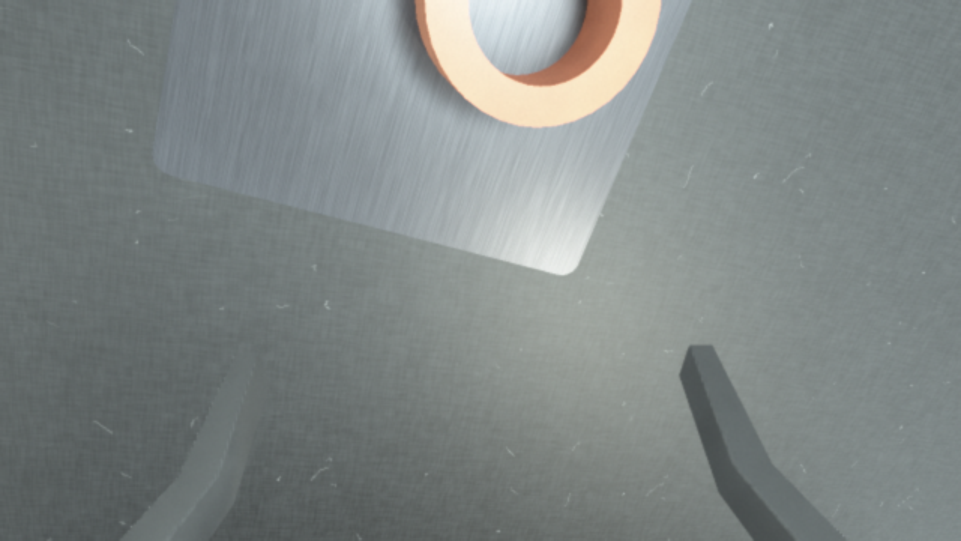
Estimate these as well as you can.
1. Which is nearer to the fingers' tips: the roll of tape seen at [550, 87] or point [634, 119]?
The roll of tape.
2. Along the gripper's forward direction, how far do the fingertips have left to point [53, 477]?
Approximately 13.3 cm.
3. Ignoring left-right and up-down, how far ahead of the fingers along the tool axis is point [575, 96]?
Approximately 20.9 cm.
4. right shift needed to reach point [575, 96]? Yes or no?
Yes.
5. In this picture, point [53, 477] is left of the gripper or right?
Left.
